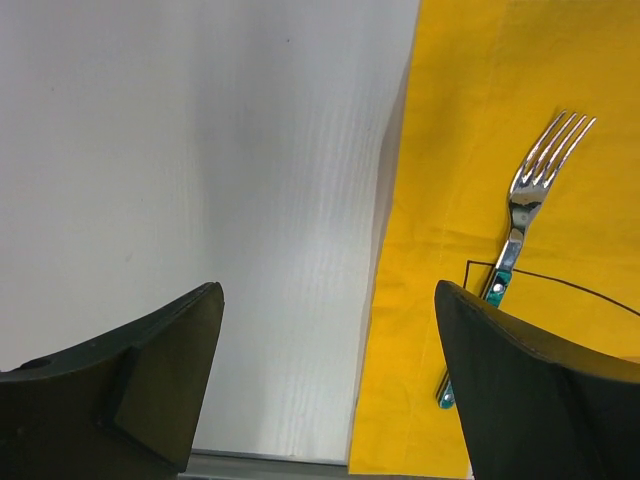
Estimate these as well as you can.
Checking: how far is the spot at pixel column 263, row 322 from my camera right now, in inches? About 10.7 in.
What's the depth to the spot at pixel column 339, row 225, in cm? Somewhere near 25.0 cm.
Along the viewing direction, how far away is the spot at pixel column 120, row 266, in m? Approximately 0.259 m.
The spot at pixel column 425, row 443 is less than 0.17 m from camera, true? no
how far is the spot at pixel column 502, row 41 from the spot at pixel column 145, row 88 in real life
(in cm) Close to 20.2 cm.
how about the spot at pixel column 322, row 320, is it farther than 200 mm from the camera yes
